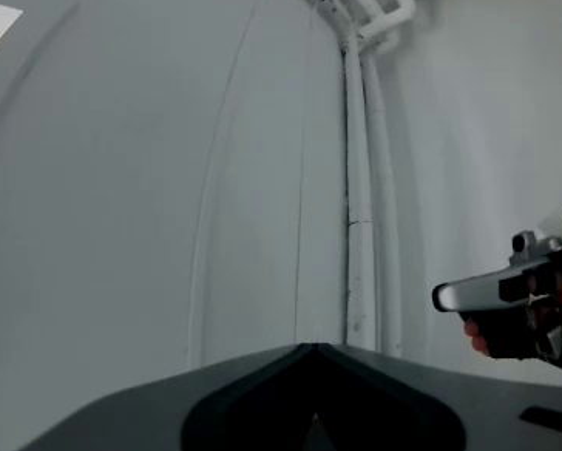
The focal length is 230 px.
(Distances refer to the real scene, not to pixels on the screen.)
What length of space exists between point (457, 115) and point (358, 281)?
3.465 feet

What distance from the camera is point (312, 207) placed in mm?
736

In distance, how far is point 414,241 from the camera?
1.032m

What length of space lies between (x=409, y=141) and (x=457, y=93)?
39.6 centimetres

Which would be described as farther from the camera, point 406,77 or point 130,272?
point 406,77

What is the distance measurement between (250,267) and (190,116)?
380 mm

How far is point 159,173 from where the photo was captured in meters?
0.445

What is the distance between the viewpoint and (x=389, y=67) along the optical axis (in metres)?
1.364

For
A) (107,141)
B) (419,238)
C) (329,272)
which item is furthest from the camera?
(419,238)

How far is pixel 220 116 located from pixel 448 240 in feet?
3.431

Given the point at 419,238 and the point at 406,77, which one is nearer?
the point at 419,238

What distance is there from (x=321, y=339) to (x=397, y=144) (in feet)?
3.723

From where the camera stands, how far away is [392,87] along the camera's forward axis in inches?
51.64

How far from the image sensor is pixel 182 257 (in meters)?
0.452

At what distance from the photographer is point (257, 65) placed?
0.669 metres

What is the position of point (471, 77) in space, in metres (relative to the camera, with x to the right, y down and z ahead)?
(1.021, -0.846, 0.918)

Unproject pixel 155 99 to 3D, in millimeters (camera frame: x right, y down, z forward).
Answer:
(-276, -271, 452)

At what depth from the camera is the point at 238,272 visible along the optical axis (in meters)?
0.531

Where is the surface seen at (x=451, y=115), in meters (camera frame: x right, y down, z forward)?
(0.894, -0.613, 0.992)

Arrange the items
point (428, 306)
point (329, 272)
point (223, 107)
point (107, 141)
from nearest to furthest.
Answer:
point (107, 141), point (223, 107), point (329, 272), point (428, 306)

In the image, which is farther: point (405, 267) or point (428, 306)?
point (405, 267)

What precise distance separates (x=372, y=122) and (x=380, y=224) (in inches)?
21.49

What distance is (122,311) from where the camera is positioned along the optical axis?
360 mm
